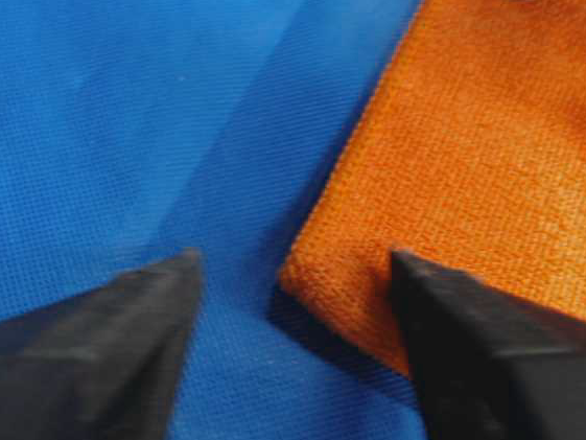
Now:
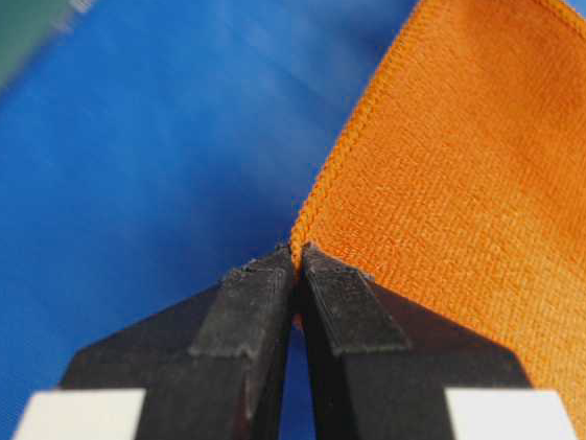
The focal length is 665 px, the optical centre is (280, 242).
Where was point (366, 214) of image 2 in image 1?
moved
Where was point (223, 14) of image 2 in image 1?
out of view
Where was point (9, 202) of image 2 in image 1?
out of view
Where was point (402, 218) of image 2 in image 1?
moved
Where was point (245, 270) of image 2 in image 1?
on the gripper
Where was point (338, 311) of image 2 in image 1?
on the gripper
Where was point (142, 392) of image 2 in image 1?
on the gripper
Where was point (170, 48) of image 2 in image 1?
out of view
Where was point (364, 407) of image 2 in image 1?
on the gripper
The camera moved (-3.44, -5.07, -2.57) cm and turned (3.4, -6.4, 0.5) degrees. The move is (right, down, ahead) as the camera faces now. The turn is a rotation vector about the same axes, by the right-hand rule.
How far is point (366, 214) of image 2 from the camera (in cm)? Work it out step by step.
Match in image 1: it moved, so can't triangulate
Estimated depth ~ 19.8 cm
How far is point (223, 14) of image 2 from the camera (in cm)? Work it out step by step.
Match in image 1: out of view, so can't triangulate
Estimated depth ~ 25.8 cm
